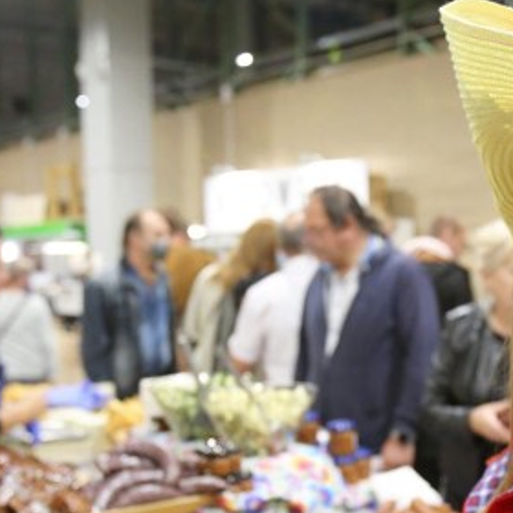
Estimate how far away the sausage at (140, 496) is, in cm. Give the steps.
Edges: (108, 505), (182, 493)
True span ≈ 18.0 cm
Apparent span = √((182 - 108)² + (505 - 493)²) = 75 px
Focal length ≈ 890 px
Distance from the camera = focal length · true span / apparent span = 890 · 18.0 / 75 = 213.6 cm
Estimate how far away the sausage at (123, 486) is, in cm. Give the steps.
Edges: (92, 509), (162, 472)
True span ≈ 19.3 cm
Apparent span = √((162 - 92)² + (509 - 472)²) = 79 px
Distance from the camera = focal length · true span / apparent span = 890 · 19.3 / 79 = 217.4 cm
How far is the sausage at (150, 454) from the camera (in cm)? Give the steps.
Edges: (128, 440), (180, 476)
True span ≈ 16.0 cm
Apparent span = √((180 - 128)² + (476 - 440)²) = 63 px
Distance from the camera = focal length · true span / apparent span = 890 · 16.0 / 63 = 226.0 cm
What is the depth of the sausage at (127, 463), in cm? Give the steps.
Edges: (97, 468), (151, 461)
True span ≈ 13.6 cm
Apparent span = √((151 - 97)² + (468 - 461)²) = 54 px
Distance from the camera = focal length · true span / apparent span = 890 · 13.6 / 54 = 224.1 cm
